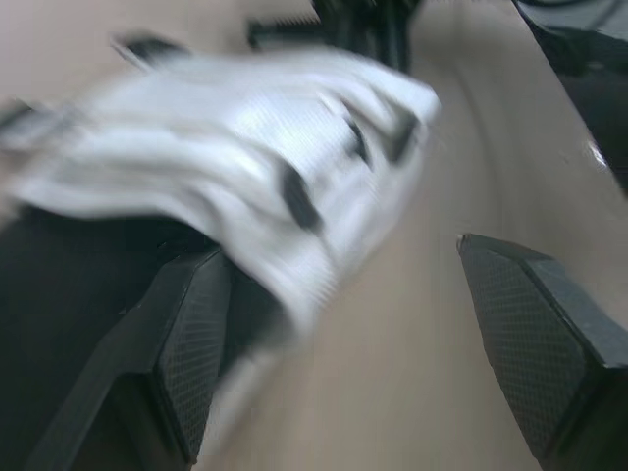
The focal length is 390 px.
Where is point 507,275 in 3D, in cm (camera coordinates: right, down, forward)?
(3.9, 0.9, 7.9)

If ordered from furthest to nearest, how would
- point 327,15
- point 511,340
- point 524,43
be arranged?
point 524,43
point 327,15
point 511,340

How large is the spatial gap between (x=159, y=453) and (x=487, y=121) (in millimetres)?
250

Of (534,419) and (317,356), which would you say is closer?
(534,419)

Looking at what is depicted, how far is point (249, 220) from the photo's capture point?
87 millimetres

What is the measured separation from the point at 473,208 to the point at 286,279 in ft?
0.487

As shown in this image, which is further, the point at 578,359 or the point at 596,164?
the point at 596,164

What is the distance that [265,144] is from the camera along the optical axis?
0.094 metres

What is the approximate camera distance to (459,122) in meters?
0.240

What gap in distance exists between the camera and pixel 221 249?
0.097m

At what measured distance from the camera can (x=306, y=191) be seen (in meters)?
0.094

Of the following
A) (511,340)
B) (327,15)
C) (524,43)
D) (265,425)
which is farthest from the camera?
(524,43)

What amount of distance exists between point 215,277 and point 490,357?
6.6 centimetres

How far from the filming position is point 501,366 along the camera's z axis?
81mm

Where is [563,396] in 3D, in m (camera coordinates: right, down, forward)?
(0.040, 0.027, 0.063)

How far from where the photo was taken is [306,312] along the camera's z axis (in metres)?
0.085

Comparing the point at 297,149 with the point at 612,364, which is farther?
the point at 297,149

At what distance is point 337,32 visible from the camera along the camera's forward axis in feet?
0.643

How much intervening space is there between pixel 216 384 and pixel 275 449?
0.172ft

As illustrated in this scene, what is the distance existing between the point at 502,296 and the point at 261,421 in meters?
0.092

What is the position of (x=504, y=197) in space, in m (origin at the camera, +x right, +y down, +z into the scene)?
(0.102, -0.019, 0.211)

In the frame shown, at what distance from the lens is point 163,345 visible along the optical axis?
0.061m

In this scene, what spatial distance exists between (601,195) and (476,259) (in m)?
0.180
